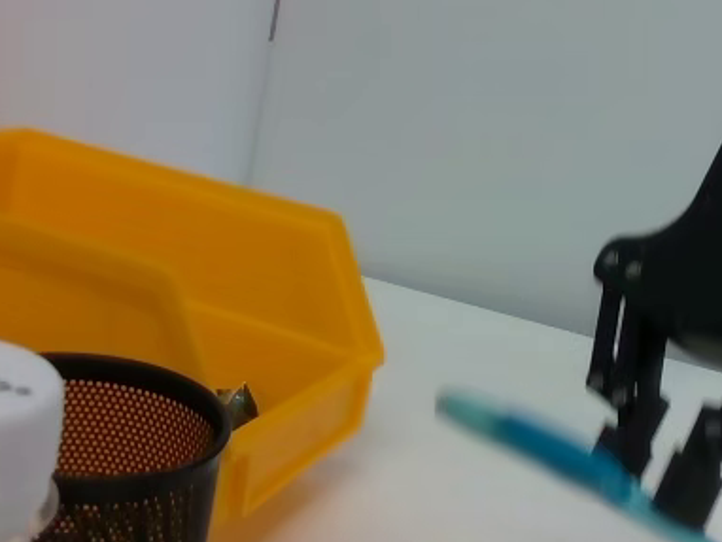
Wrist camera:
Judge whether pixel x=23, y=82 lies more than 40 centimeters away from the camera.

Yes.

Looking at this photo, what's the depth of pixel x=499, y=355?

Approx. 75.2 centimeters.

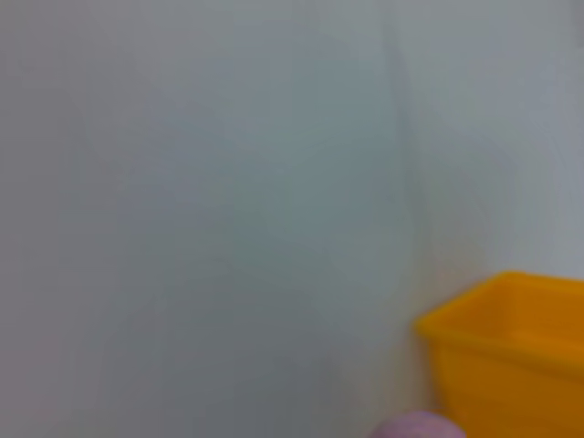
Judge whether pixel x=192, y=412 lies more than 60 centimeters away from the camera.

No.

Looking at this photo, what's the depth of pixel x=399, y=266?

Approx. 42.6 centimeters.

